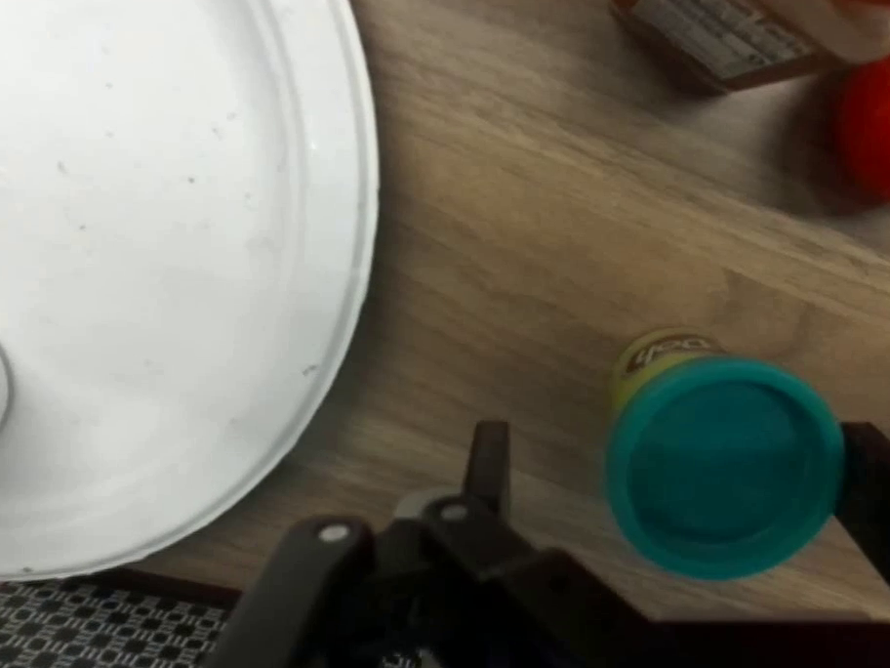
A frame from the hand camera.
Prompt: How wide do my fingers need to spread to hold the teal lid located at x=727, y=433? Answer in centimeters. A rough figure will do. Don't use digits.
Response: Five centimetres

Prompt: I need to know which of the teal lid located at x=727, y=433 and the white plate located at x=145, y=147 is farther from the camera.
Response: The white plate

